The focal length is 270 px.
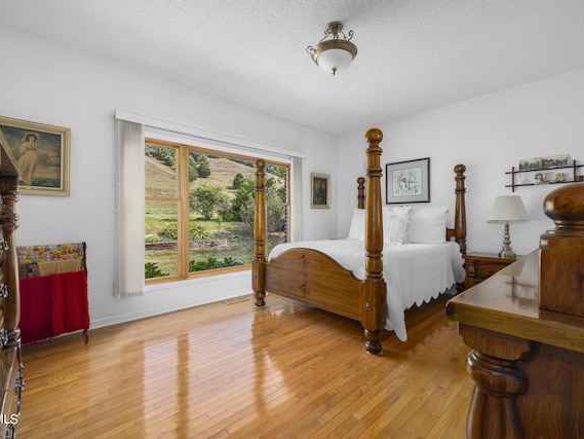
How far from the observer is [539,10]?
82.2 inches

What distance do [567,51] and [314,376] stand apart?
3743 mm

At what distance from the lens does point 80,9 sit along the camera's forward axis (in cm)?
212

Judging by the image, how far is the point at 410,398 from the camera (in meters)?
1.67

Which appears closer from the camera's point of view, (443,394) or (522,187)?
(443,394)

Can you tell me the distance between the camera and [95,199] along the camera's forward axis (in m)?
2.75

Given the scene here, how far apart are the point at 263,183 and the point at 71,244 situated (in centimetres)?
200

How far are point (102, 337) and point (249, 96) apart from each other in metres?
3.13

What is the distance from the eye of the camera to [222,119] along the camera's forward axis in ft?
12.0

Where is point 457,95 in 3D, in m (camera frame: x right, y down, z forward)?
(2.15, -1.62, 3.57)

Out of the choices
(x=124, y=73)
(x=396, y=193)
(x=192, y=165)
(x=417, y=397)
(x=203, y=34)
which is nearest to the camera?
(x=417, y=397)

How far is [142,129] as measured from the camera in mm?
2957

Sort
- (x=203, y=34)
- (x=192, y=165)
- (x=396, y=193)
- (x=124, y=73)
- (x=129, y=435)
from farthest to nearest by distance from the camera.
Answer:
(x=396, y=193), (x=192, y=165), (x=124, y=73), (x=203, y=34), (x=129, y=435)

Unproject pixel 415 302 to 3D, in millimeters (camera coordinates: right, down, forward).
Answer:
(1233, 829, 2743)

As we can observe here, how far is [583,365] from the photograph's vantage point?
0.46m

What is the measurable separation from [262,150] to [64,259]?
8.74ft

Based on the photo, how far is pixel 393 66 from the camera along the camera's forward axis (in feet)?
9.37

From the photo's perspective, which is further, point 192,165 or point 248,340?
point 192,165

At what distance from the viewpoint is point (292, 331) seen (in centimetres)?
261

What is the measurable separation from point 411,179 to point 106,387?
14.2 feet

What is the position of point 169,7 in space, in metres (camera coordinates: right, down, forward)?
(-0.92, -1.60, 2.08)

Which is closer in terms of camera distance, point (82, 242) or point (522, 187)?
point (82, 242)

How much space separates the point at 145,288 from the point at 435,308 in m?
3.38
